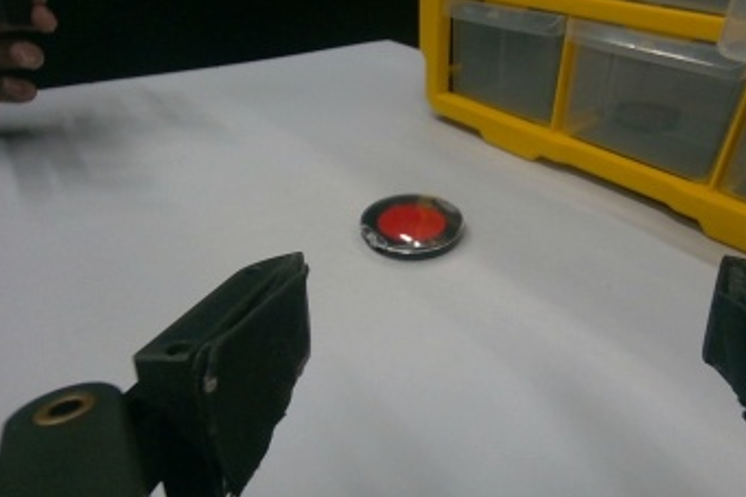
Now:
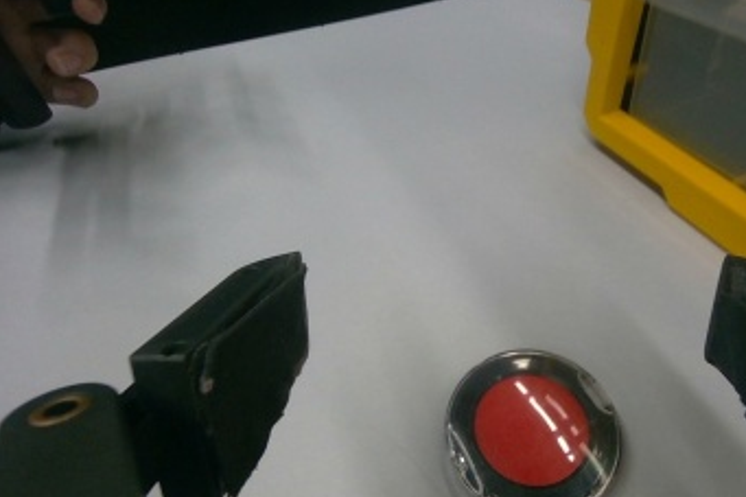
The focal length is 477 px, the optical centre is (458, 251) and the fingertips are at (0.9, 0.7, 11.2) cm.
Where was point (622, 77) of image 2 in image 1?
[446, 71]
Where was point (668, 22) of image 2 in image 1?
[466, 30]
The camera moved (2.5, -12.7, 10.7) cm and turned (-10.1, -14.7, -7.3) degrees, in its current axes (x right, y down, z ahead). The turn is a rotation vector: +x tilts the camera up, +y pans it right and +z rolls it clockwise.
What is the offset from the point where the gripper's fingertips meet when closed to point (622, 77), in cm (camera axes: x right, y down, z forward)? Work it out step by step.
In image 1: (446, 71)
Lens distortion: small
With the camera's turn undone = (446, 71) rotated by (10.1, 14.7, 7.3) degrees = (607, -34)
Parallax in y = -34 − 77 = -111 px
Pixels from centre = -34 − 251 = -285 px
Depth = (focal length × move down − pixels from centre × move ahead) / parallax = (477 × (-12.7) − (-285) × 10.7) / (-111) = (-6057.9 − (-3049.5)) / (-111) = -3008.4 / (-111) = 27.1 cm
Right of the camera = (x − centre x) × depth / focal length = (622 − 458) × 27.1 / 477 = 9.3 cm
Down from the camera = (y − centre y) × depth / focal length = (77 − 251) × 27.1 / 477 = -9.9 cm
Offset = (right, down, depth) − fingertips = (9.3, -9.9, 27.1) − (0.9, 0.7, 11.2) = (8.4, -10.6, 15.9) cm
Would closing now pinch that exact spot? no
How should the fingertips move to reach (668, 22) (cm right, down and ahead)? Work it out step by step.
In image 1: (466, 30)
Lens distortion: small
With the camera's turn undone = (466, 30) rotated by (10.1, 14.7, 7.3) degrees = (639, -85)
Parallax in y = -85 − 22 = -107 px
Pixels from centre = -85 − 251 = -336 px
Depth = (focal length × move down − pixels from centre × move ahead) / parallax = (477 × (-12.7) − (-336) × 10.7) / (-107) = (-6057.9 − (-3595.2)) / (-107) = -2462.7 / (-107) = 23.0 cm
Right of the camera = (x − centre x) × depth / focal length = (668 − 458) × 23.0 / 477 = 10.1 cm
Down from the camera = (y − centre y) × depth / focal length = (22 − 251) × 23.0 / 477 = -11.0 cm
Offset = (right, down, depth) − fingertips = (10.1, -11.0, 23.0) − (0.9, 0.7, 11.2) = (9.2, -11.7, 11.8) cm
Would closing now pinch that exact spot? no
